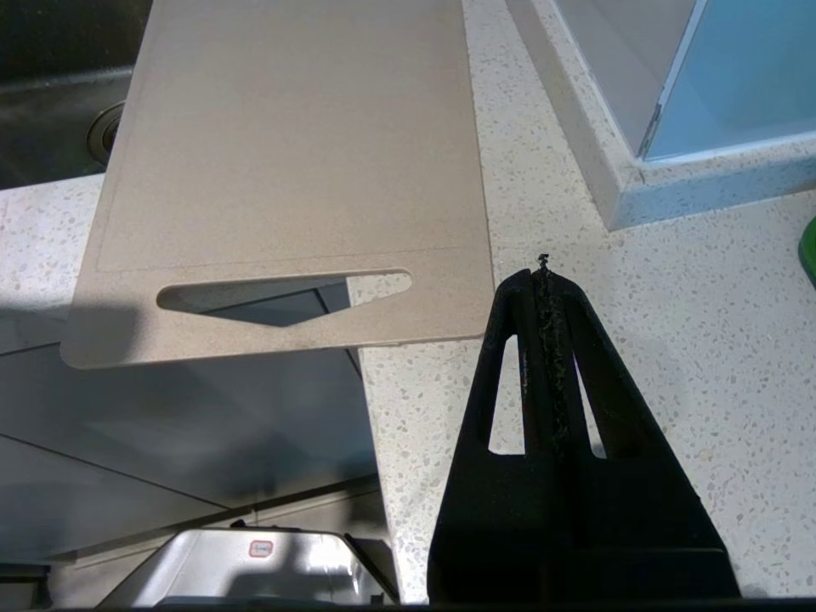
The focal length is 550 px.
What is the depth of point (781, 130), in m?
0.346
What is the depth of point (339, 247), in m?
0.344
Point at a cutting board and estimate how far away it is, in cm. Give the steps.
Location: (293, 171)
Edge pixels: (104, 185), (477, 156)
Size in the image = √((477 − 104)² + (185 − 156)²) = 374 px
Physical size ≈ 25.1 cm
Distance from the camera = focal length × physical size ÷ size in the image = 550 × 25.1 ÷ 374 = 36.9 cm
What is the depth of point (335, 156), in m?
0.381
